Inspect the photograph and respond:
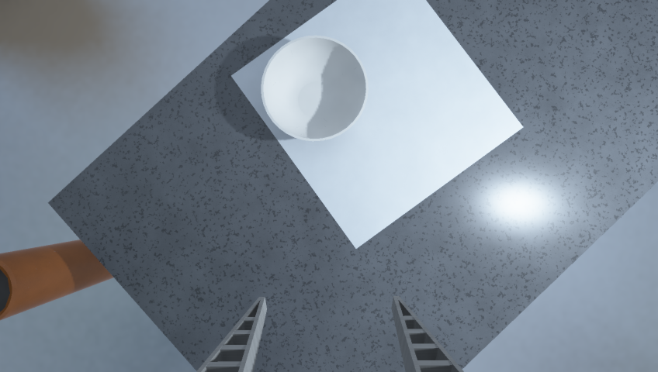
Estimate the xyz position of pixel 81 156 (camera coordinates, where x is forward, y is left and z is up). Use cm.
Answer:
(113.3, 106.7, 12.5)

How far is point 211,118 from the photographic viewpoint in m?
0.372

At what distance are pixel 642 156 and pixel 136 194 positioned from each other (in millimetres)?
704

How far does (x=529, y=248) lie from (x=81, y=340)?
1.610m

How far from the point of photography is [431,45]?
372 millimetres

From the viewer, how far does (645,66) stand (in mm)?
367

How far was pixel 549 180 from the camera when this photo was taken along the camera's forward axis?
363 mm

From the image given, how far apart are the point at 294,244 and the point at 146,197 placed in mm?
219

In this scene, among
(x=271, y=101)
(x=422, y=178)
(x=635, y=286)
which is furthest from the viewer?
(x=635, y=286)

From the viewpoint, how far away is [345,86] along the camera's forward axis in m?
0.361

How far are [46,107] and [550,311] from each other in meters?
2.305

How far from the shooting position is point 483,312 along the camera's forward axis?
35.8cm

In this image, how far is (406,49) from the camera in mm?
372

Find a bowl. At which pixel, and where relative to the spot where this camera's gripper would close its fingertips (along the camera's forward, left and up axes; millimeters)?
(314, 87), offset (248, 20, 190)

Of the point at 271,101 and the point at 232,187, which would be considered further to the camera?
the point at 232,187

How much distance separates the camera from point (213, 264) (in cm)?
36.5

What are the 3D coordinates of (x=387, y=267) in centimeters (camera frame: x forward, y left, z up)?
(36.2, -8.0, -11.2)

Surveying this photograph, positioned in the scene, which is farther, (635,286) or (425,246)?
(635,286)
